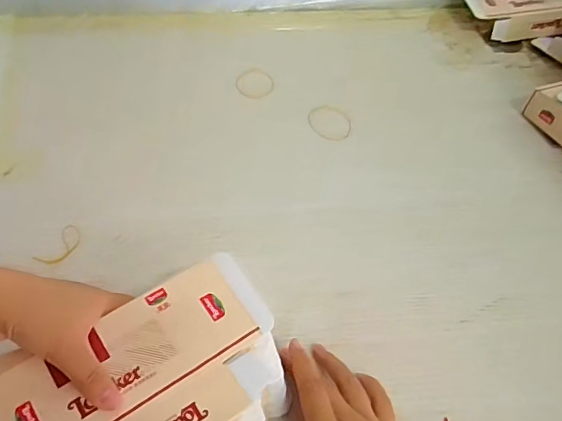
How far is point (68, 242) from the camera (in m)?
0.414
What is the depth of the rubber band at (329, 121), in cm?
52.6
